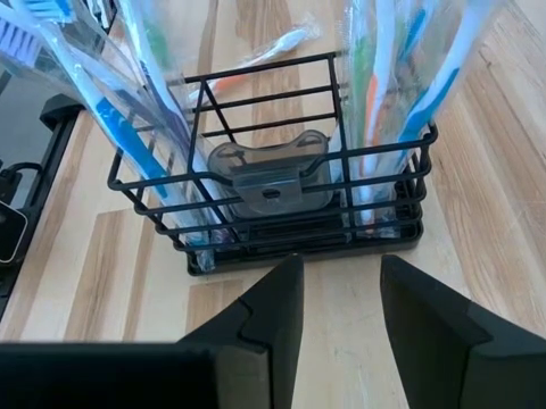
**Question:** Could you estimate how far point (159, 320) is from the camera?
**Answer:** 0.247 m.

**Question:** What's the straight distance from point (67, 203) over to point (221, 327)?
**Answer:** 0.309 m.

**Question:** Which has the larger distance to the camera, point (224, 163) or point (151, 21)?
**Answer:** Point (224, 163).

